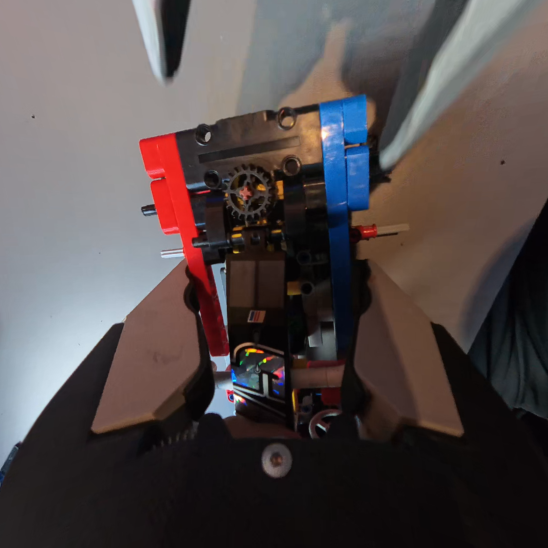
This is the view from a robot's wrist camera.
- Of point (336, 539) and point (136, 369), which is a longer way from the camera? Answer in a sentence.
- Seen from the camera, of point (336, 539) and point (136, 369) the further one is point (136, 369).
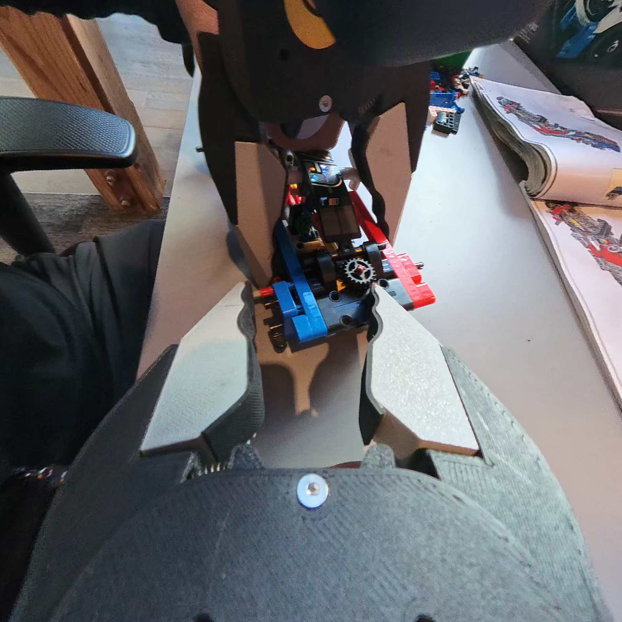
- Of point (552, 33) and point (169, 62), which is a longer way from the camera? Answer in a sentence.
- Seen from the camera, of point (552, 33) and point (169, 62) the further one is point (169, 62).
